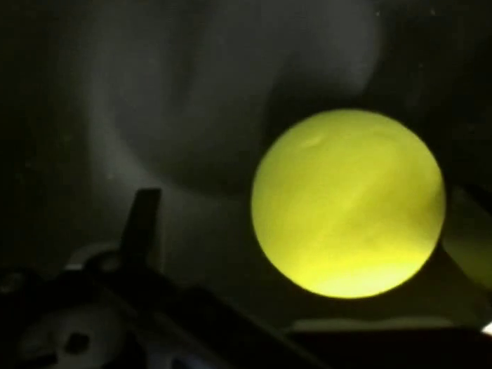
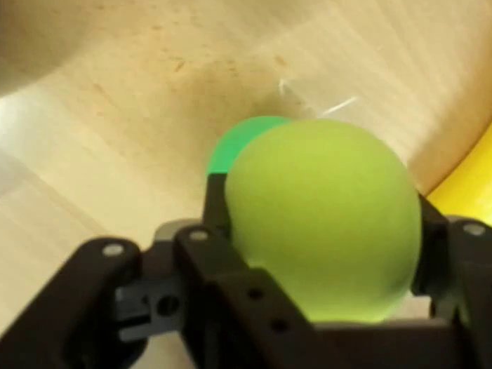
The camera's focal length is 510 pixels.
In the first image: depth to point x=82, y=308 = 99 millimetres.
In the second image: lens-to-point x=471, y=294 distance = 94 millimetres.
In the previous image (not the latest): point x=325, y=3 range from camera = 160 millimetres.
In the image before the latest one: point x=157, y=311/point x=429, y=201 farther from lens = Point x=429, y=201.
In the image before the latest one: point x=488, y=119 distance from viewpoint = 170 millimetres.
